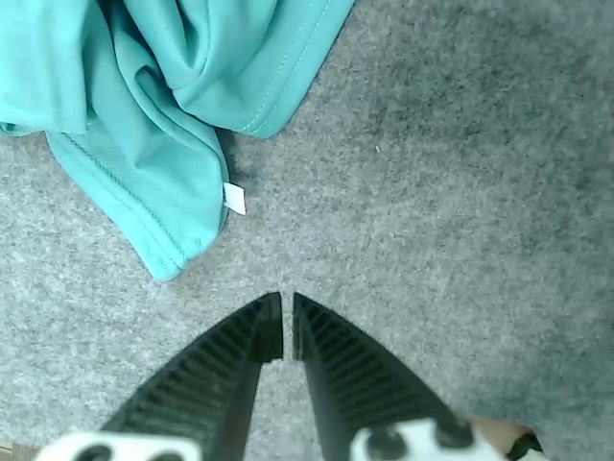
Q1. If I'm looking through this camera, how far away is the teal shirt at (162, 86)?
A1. About 18.1 cm from the camera.

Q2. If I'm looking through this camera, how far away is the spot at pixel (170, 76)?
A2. About 17.1 cm from the camera.

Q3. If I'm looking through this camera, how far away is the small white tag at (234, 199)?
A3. About 20.8 cm from the camera.

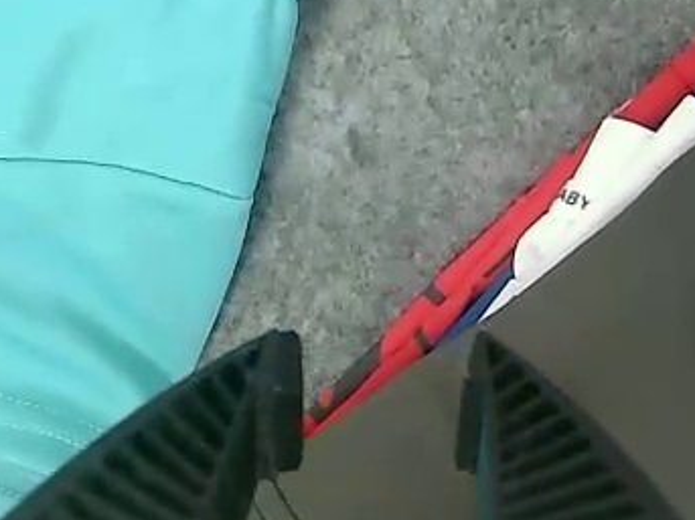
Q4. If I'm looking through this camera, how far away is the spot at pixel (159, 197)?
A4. About 25.0 cm from the camera.

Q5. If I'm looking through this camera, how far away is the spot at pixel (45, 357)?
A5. About 25.8 cm from the camera.

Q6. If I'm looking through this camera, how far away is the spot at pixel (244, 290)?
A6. About 25.9 cm from the camera.

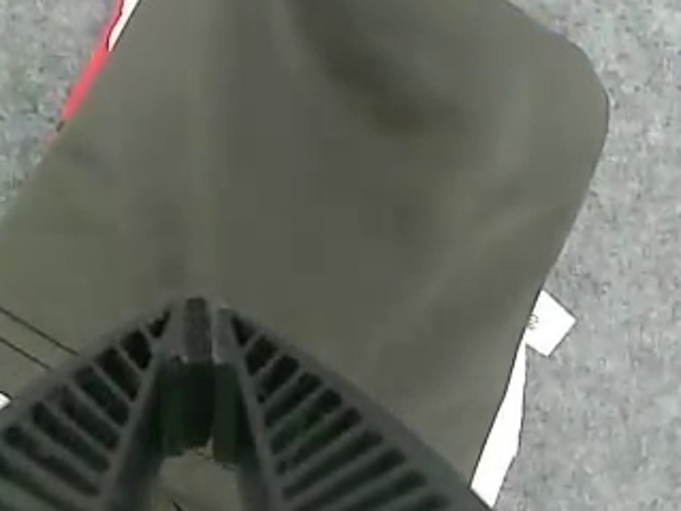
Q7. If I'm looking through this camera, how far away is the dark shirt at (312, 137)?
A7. About 27.2 cm from the camera.

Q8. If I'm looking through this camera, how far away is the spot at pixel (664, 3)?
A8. About 40.3 cm from the camera.

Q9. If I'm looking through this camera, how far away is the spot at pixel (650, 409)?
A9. About 39.0 cm from the camera.

